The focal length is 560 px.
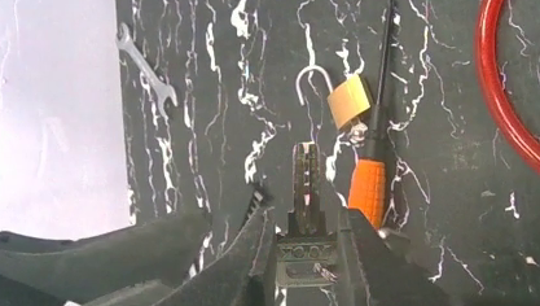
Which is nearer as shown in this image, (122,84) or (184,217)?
(184,217)

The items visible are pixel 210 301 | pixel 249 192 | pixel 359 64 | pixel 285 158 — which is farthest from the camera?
pixel 249 192

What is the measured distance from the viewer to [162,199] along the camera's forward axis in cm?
66.7

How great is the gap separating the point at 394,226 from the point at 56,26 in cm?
57.5

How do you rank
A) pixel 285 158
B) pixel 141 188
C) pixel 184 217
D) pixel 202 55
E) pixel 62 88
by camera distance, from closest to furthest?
pixel 184 217 < pixel 285 158 < pixel 202 55 < pixel 141 188 < pixel 62 88

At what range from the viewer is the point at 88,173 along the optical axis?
0.769m

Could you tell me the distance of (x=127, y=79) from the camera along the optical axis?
29.27 inches

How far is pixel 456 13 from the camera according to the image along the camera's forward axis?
0.377 meters

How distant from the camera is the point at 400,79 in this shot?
412 mm

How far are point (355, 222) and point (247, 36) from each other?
1.460 ft

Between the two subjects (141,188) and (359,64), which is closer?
(359,64)

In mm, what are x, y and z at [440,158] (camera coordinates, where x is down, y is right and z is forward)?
(4, 120, 384)

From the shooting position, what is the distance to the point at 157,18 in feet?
2.265

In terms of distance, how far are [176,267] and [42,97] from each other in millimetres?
540

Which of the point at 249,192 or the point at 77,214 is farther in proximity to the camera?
the point at 77,214

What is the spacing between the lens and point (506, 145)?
0.346 meters

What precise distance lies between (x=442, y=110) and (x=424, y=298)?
32.0cm

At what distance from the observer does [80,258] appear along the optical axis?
0.951ft

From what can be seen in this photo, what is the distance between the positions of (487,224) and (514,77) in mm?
97

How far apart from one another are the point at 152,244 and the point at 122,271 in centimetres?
2.2

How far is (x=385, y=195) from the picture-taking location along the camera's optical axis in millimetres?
419

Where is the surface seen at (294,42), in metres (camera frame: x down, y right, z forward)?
(-0.099, 0.023, 0.501)

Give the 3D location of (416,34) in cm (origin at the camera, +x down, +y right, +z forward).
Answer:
(-8.7, 10.7, 40.2)
